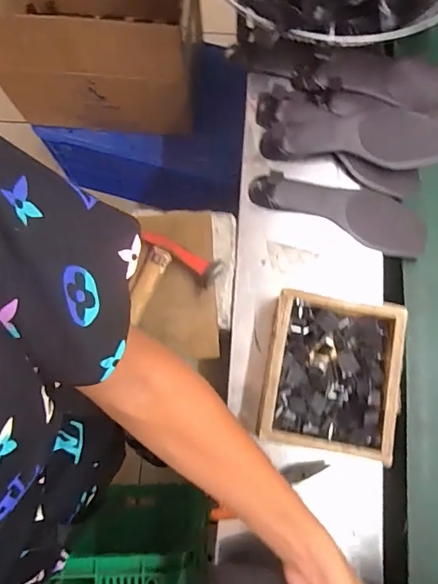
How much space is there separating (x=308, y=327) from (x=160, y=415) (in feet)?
0.841

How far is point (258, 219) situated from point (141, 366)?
1.123ft

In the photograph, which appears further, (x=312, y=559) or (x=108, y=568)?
(x=108, y=568)

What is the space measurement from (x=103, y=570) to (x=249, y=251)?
1.858 ft

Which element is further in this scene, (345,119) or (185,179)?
(185,179)

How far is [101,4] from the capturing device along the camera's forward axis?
1.157 metres

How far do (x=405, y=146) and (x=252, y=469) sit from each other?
45.5cm

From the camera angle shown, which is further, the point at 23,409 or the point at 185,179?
the point at 185,179

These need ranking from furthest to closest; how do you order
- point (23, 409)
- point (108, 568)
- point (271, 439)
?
point (108, 568) → point (271, 439) → point (23, 409)

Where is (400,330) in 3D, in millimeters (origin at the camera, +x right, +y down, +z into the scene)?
(214, 46, 545)

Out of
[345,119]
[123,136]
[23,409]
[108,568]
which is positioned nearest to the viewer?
[23,409]

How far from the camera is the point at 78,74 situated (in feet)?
3.303

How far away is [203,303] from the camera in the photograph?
0.575 metres

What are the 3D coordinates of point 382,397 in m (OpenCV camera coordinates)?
(0.189, 0.122, 0.534)

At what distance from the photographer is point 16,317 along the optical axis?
9.99 inches

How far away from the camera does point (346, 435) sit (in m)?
0.523

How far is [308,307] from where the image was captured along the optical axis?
1.836 feet

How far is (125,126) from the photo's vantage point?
3.912 feet

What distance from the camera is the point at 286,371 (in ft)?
1.803

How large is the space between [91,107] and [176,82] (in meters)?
0.239

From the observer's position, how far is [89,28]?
888mm

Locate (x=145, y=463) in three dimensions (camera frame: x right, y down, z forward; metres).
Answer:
(-0.212, 0.491, 1.321)

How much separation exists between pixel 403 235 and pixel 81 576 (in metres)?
0.724
